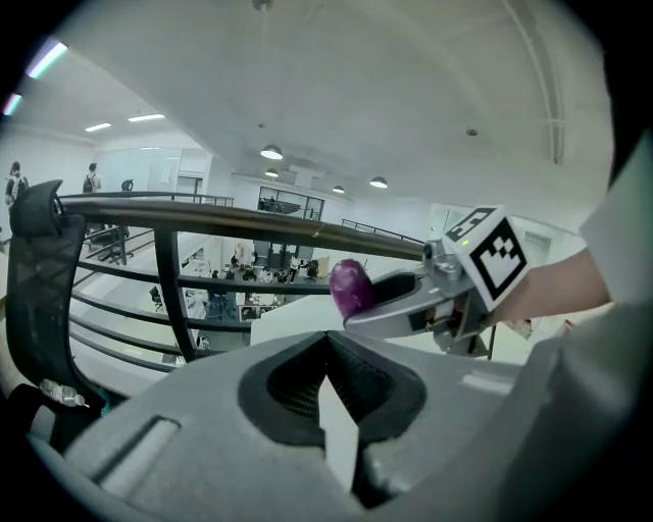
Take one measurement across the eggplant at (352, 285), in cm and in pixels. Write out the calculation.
True span ≈ 4.5 cm
Edge pixels: (331, 296), (369, 277)
Apparent span = √((369 − 331)² + (296 − 277)²) = 42 px
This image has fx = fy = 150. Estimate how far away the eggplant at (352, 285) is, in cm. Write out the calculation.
Depth = focal length × true span ÷ apparent span = 150 × 4.5 ÷ 42 = 16.1 cm
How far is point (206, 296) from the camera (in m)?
4.316
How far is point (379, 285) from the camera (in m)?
0.194
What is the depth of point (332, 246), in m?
0.488
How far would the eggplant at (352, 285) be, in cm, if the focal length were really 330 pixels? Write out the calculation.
Depth = focal length × true span ÷ apparent span = 330 × 4.5 ÷ 42 = 35.4 cm
